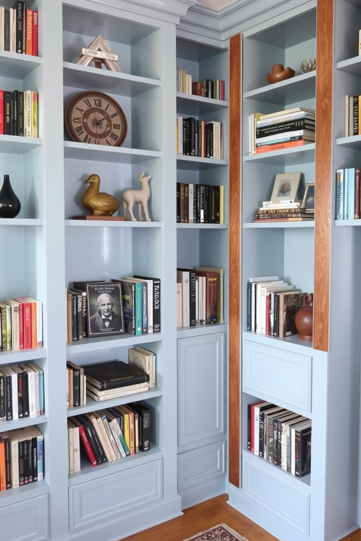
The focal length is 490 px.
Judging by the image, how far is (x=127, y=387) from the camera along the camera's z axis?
2.38m

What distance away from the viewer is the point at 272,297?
2.49 metres

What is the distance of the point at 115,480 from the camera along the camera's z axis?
92.1 inches

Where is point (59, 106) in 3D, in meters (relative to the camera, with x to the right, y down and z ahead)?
(-0.52, -0.70, 2.08)

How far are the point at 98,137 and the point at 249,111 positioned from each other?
83cm

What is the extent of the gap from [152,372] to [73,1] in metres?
1.76

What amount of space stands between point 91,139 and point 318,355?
4.77 ft

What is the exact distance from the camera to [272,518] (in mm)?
2436

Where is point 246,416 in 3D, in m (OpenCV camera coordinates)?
(0.36, 0.81, 2.67)

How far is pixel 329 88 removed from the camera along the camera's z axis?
2082mm

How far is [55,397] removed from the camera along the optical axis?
214cm

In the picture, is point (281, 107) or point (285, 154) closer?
point (285, 154)

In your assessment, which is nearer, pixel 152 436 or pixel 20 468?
pixel 20 468

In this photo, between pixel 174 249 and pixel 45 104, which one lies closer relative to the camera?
pixel 45 104

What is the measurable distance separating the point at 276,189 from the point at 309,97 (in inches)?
19.8

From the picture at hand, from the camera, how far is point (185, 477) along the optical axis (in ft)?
8.66

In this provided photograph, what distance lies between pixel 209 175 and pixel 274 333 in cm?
99

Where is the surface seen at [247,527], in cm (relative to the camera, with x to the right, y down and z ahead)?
(34, 131, 247)

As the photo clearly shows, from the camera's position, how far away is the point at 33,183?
219 cm

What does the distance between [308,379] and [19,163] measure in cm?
169

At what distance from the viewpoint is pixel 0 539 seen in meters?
2.05
